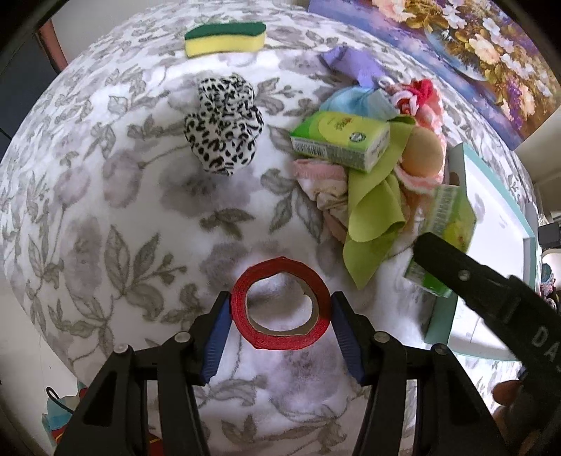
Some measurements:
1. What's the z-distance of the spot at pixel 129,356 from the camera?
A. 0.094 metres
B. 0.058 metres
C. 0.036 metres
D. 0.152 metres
B. 0.058 metres
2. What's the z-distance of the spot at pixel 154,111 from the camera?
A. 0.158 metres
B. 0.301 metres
A. 0.158 metres
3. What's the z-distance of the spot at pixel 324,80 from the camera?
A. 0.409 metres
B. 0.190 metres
B. 0.190 metres
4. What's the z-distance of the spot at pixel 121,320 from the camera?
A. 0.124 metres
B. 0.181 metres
A. 0.124 metres
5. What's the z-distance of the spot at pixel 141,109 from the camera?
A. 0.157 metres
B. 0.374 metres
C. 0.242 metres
A. 0.157 metres
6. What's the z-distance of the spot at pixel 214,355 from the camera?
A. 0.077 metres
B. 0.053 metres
A. 0.077 metres
